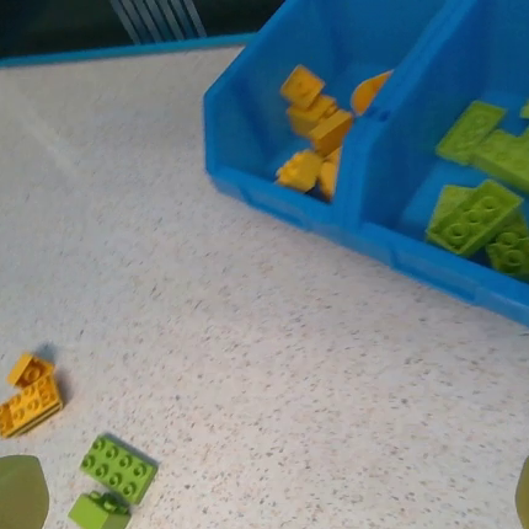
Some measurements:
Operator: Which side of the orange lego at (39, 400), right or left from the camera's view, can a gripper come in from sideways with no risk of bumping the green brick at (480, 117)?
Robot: left
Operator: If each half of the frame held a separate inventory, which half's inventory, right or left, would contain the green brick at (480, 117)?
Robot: right
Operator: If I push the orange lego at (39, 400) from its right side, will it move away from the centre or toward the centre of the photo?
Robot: away from the centre
